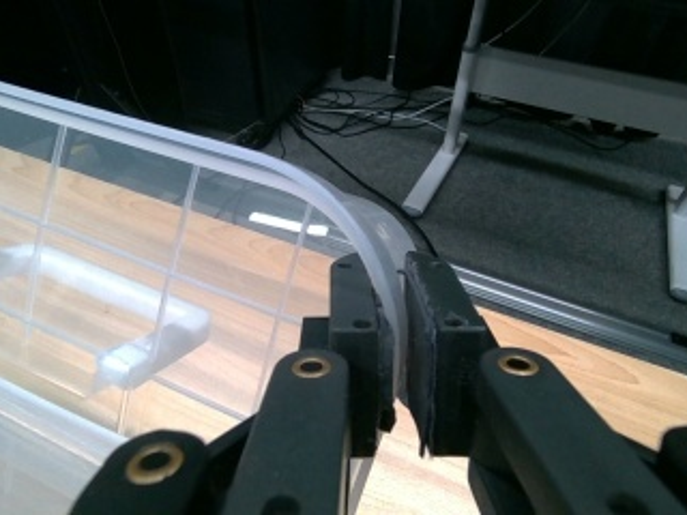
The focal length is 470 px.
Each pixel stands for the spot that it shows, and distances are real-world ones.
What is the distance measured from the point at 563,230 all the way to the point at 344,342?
1.497 metres

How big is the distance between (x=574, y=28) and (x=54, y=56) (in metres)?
1.569

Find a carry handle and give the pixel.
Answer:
(56, 295)

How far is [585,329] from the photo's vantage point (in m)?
1.161

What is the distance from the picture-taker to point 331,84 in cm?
200.9

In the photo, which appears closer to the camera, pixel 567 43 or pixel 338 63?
pixel 567 43

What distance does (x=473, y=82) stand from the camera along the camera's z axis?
1461 millimetres

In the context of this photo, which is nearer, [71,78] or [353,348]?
[353,348]

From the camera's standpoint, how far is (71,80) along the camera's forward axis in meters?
1.318

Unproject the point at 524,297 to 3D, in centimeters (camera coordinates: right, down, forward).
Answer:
(48.2, 10.6, 122.9)

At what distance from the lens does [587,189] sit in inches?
60.97

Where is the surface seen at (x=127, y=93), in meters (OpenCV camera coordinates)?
(-0.660, -0.503, 1.427)

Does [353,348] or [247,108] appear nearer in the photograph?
[353,348]

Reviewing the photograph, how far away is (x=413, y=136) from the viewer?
5.725 feet

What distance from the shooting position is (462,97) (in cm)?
147.2

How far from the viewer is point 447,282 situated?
9.1cm

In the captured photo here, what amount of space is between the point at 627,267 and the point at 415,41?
3.813ft

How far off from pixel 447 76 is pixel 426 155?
49.2 centimetres
